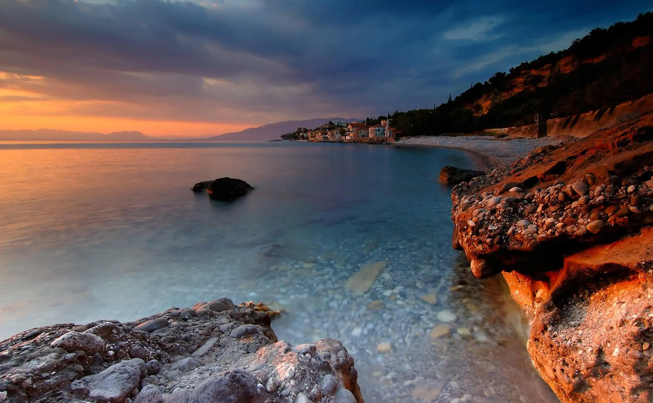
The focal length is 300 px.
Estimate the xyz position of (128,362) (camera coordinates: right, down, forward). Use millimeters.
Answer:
(-1222, 994, 1849)

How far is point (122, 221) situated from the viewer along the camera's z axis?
1022cm

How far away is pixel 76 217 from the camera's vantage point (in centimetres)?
1073

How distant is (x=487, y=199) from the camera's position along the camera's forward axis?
4328mm

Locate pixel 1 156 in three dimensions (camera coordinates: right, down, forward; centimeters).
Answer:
(-4731, -658, 4375)

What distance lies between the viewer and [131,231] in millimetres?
9125

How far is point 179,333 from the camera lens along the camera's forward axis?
268 centimetres

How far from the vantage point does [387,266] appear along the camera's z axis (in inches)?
234

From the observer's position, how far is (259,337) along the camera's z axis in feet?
9.27

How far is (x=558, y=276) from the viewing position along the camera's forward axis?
3227 mm

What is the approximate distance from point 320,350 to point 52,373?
169 cm

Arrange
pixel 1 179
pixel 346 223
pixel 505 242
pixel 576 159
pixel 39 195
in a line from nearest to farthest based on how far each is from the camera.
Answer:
pixel 505 242 → pixel 576 159 → pixel 346 223 → pixel 39 195 → pixel 1 179

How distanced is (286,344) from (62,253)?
783 centimetres

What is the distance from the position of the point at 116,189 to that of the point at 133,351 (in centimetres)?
1794

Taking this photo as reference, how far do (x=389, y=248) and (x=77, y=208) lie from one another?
494 inches

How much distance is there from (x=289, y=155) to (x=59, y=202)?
39338 mm

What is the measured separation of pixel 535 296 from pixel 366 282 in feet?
8.07

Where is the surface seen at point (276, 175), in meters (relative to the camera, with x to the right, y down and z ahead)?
(-4.01, -2.10, 23.98)

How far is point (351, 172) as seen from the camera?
25.9 metres

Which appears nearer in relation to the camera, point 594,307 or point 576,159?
point 594,307

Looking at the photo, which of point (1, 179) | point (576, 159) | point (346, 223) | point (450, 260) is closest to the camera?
point (576, 159)

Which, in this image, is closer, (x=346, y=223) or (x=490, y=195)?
(x=490, y=195)

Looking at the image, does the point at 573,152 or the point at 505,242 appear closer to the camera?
the point at 505,242
